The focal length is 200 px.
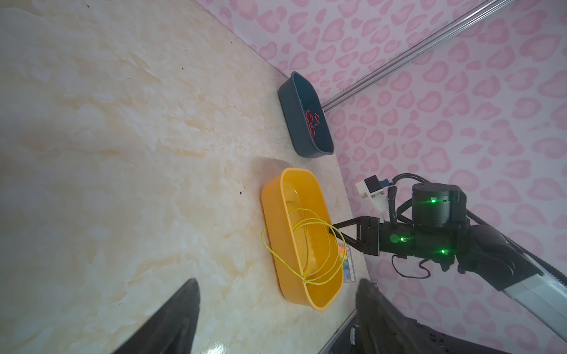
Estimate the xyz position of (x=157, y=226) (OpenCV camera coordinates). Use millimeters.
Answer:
(-145, 57, 244)

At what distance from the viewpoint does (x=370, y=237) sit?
1.247 ft

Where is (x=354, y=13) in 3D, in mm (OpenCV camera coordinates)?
(226, -442, 572)

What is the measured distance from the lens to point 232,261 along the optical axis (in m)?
0.308

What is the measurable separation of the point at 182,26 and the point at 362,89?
0.731 meters

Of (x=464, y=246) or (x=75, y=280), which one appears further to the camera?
(x=464, y=246)

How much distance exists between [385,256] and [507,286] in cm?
49.6

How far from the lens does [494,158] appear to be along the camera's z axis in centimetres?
60.3

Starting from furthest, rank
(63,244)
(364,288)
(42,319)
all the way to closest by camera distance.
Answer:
(63,244)
(42,319)
(364,288)

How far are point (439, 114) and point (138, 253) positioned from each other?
91.1cm

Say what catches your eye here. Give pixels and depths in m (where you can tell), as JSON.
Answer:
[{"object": "yellow tub", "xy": [273, 199], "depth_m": 0.371}, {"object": "wire", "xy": [275, 254]}]

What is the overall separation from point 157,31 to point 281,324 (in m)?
0.512

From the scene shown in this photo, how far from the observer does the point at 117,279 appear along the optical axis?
20.1cm

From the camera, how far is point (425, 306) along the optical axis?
0.668 m

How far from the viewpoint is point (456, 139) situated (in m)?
0.661

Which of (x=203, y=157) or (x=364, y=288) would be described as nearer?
(x=364, y=288)

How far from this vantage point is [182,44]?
0.367 meters

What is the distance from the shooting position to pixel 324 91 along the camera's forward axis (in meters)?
0.855
